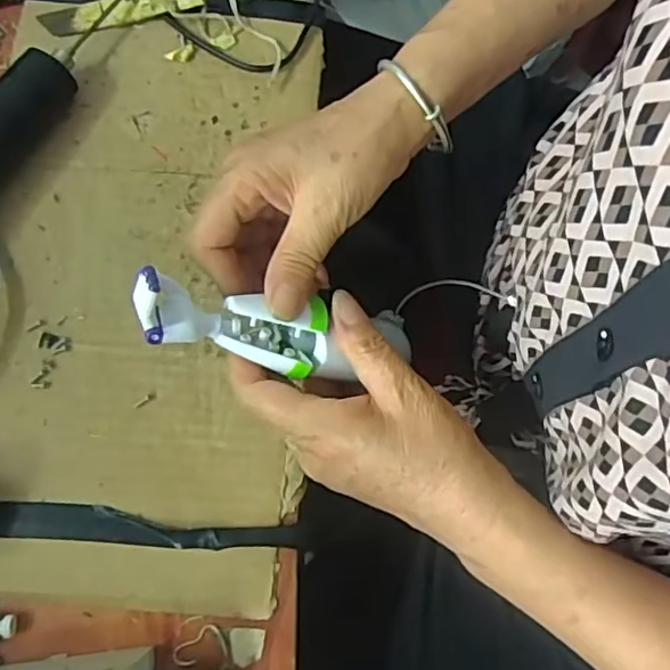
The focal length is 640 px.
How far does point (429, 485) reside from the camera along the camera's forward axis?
0.275m

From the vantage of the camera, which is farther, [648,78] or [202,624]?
[202,624]

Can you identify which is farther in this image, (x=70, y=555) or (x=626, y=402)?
(x=70, y=555)

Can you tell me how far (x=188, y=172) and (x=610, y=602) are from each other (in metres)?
0.308

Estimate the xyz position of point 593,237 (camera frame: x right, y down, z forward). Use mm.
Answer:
(89, -34, 216)

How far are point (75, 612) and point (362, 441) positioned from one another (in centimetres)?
17.5

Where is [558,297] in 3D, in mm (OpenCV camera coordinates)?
(88, -15, 249)

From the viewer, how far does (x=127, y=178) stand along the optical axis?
37.8 centimetres

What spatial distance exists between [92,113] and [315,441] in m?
0.250

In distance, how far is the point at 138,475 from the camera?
0.340m

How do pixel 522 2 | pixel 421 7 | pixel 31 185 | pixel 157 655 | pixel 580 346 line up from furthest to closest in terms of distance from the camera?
1. pixel 421 7
2. pixel 31 185
3. pixel 157 655
4. pixel 522 2
5. pixel 580 346

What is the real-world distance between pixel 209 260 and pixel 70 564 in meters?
0.169

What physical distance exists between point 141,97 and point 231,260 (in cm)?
16.5

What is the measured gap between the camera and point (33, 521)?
0.332m

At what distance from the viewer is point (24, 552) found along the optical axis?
0.329 meters

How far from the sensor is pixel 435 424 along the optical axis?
27.9cm

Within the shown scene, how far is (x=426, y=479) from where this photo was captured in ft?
0.898

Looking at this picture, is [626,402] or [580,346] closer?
[626,402]

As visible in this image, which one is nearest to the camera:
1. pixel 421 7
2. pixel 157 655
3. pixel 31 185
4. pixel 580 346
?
pixel 580 346

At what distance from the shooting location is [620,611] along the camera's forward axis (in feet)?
0.853

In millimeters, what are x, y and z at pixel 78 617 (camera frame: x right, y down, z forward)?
(-126, 138, 330)

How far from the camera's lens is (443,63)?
0.926ft

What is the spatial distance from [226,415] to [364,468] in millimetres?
101
